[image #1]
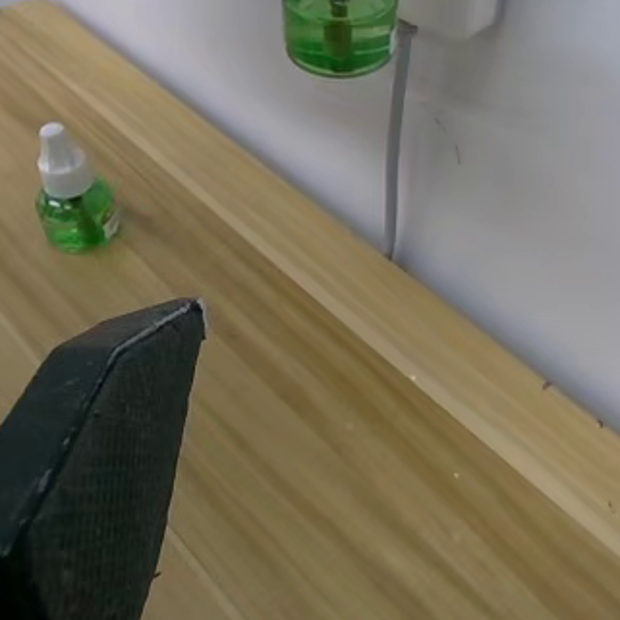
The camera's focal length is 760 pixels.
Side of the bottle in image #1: left.
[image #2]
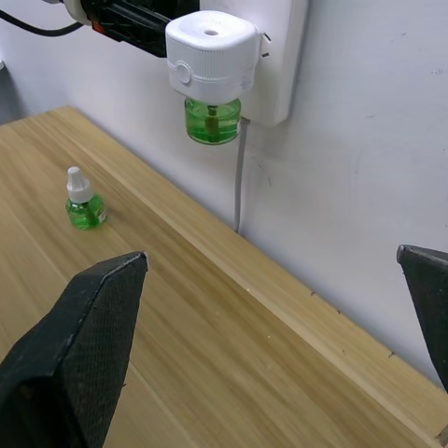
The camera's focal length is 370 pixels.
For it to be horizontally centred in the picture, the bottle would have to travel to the right.
